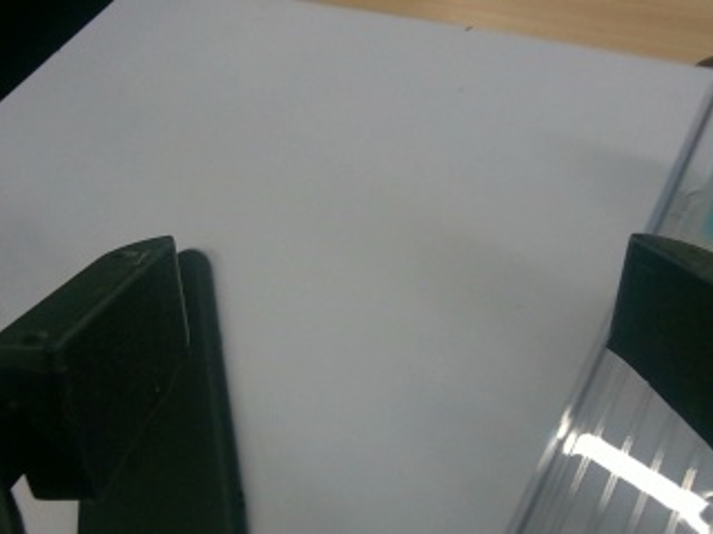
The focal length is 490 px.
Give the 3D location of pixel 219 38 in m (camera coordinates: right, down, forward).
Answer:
(-0.114, -0.189, 0.401)

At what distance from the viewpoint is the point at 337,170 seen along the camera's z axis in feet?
0.926

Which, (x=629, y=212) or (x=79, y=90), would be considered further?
(x=79, y=90)

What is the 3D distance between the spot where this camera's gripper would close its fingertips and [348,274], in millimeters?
131

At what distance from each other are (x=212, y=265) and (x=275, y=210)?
4.8 cm

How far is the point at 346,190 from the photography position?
272 mm

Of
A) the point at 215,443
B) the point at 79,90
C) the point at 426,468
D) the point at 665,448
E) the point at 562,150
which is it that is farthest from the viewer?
the point at 79,90

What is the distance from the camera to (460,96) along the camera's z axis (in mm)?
281

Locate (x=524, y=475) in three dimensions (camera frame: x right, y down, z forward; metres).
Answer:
(0.061, 0.075, 0.173)

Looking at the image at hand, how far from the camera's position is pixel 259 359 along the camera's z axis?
23.4cm

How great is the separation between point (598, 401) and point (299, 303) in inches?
5.47

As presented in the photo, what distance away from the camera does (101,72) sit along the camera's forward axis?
17.27 inches

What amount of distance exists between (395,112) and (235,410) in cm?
19.2

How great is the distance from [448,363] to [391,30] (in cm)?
24.6

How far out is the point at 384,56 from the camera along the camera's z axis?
0.323m

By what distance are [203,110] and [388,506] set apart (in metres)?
0.297

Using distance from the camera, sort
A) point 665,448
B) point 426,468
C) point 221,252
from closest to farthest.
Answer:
point 665,448 → point 426,468 → point 221,252

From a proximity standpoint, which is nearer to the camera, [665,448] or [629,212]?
[665,448]

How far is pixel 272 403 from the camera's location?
0.220 meters

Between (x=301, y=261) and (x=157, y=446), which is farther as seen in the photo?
(x=301, y=261)

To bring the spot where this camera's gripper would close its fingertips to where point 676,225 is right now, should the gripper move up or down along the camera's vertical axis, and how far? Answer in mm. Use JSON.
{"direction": "up", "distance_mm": 26}

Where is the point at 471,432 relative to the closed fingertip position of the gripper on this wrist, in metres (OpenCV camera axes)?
(0.034, 0.056, 0.074)

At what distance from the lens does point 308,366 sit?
0.735ft

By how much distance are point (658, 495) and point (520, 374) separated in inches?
2.30

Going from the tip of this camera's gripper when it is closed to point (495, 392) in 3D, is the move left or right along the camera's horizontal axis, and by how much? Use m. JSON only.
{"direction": "right", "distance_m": 0.045}

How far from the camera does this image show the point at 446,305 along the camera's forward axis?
0.216m

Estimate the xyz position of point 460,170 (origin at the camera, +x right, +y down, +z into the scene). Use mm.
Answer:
(54, -51, 253)
